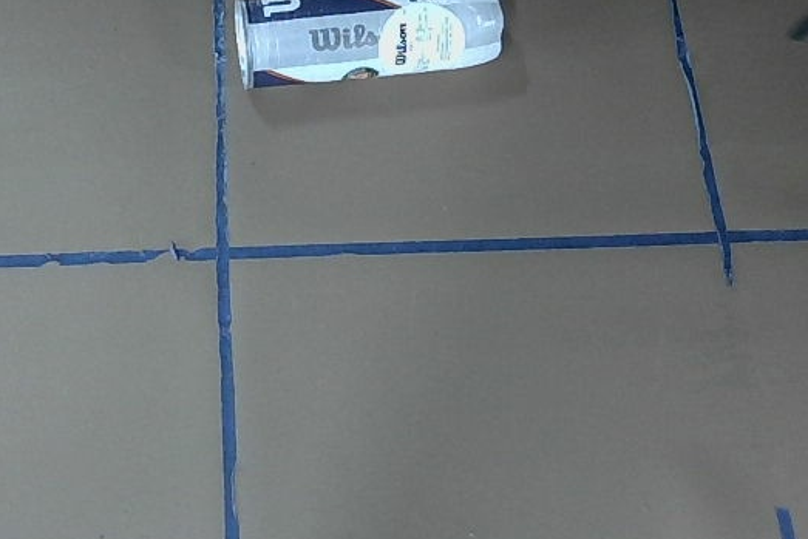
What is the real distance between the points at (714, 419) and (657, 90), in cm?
27.5
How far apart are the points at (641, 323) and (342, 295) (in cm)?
23.2
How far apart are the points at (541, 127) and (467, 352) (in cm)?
20.2
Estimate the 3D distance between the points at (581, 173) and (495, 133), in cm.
7.7
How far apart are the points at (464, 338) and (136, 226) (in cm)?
26.8
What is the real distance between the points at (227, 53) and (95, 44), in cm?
11.3
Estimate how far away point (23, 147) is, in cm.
86.1
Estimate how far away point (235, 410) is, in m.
0.79
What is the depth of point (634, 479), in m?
0.78
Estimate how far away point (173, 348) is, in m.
0.80
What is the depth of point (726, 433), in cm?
79.2
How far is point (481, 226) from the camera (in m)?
0.85
